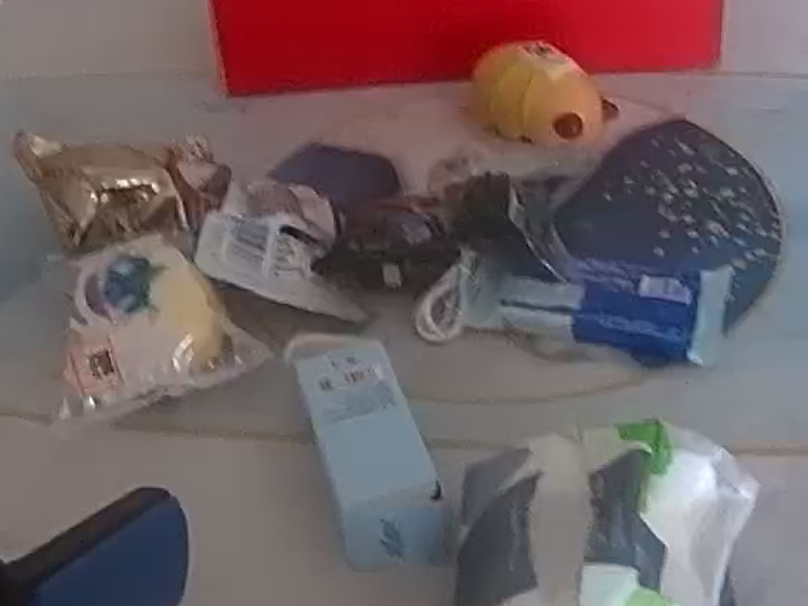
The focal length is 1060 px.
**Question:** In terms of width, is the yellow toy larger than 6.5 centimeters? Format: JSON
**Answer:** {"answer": false}

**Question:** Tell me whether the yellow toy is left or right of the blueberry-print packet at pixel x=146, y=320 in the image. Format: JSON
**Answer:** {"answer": "right"}

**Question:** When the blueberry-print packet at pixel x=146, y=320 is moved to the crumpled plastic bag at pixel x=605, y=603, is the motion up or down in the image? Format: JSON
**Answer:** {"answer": "down"}

